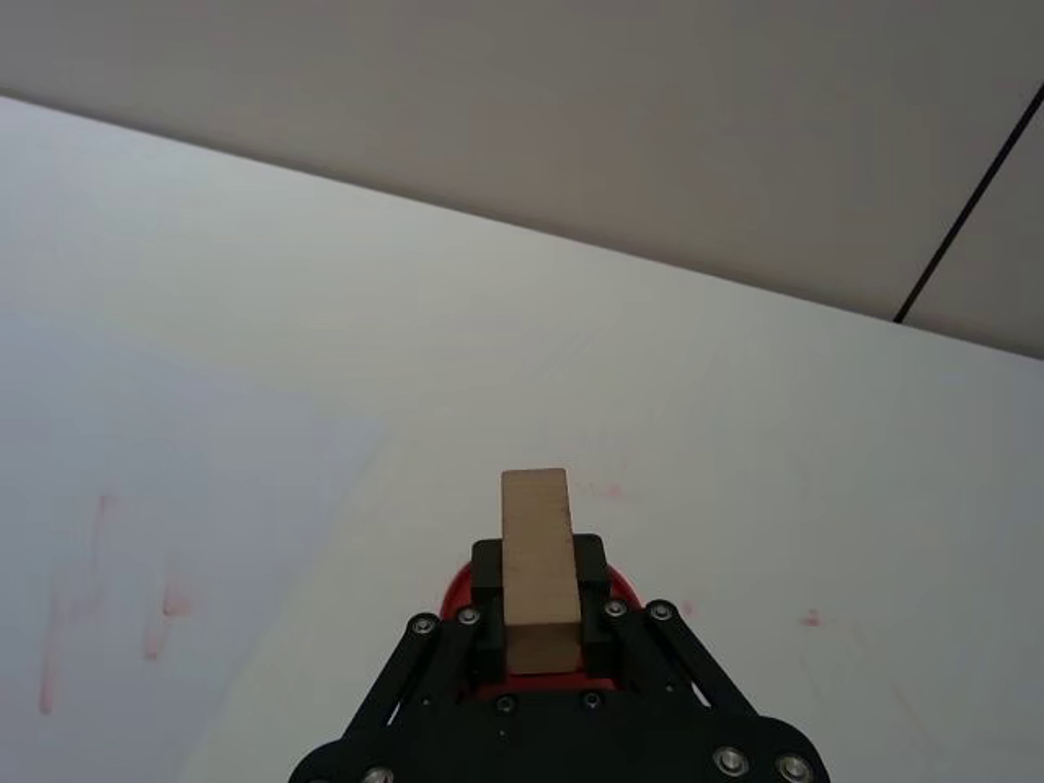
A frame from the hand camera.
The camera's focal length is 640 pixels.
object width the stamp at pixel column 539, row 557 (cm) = 1.8
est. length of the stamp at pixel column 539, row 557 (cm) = 5.1
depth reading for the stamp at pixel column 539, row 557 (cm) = 16.1
